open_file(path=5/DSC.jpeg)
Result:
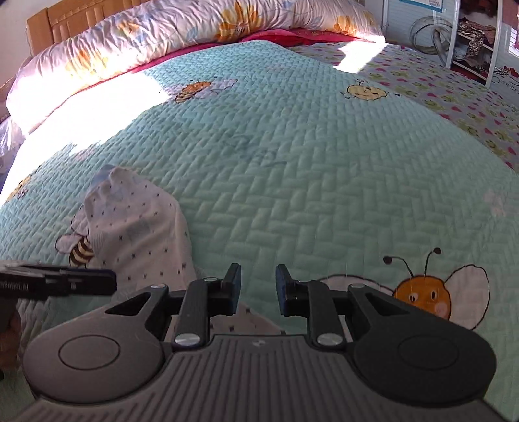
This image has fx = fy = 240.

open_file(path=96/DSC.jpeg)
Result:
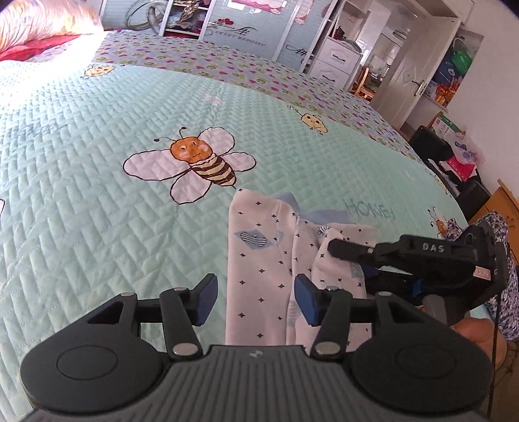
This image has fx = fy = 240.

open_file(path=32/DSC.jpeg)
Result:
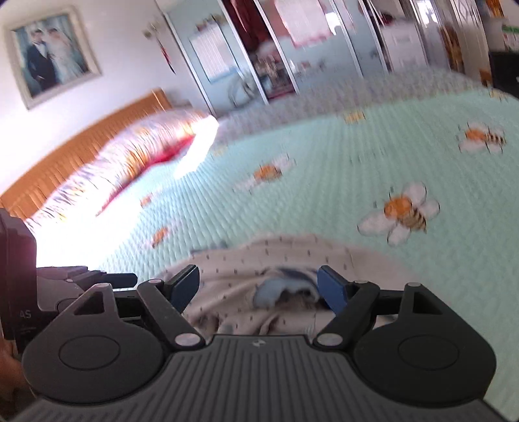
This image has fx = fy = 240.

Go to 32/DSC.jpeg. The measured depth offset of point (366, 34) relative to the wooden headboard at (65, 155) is 52.3 cm.
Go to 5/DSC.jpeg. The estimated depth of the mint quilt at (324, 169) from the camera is 28.0 cm.
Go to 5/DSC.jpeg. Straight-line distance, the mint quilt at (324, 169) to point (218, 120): 20.8 cm.
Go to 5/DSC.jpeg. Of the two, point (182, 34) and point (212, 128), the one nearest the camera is point (212, 128).
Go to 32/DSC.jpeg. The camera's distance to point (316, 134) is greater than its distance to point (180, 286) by 64.3 cm.
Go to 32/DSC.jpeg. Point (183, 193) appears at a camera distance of 80.1 cm.
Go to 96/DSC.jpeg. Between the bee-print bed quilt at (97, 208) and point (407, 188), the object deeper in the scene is point (407, 188).
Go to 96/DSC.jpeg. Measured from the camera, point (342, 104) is 95.3 cm away.
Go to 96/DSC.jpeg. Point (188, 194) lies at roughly 26.2 cm from the camera.
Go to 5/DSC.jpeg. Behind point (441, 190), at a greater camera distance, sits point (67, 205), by 3.8 cm.
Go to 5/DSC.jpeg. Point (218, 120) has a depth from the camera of 38.4 cm.
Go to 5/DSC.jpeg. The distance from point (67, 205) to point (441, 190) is 52.7 cm.
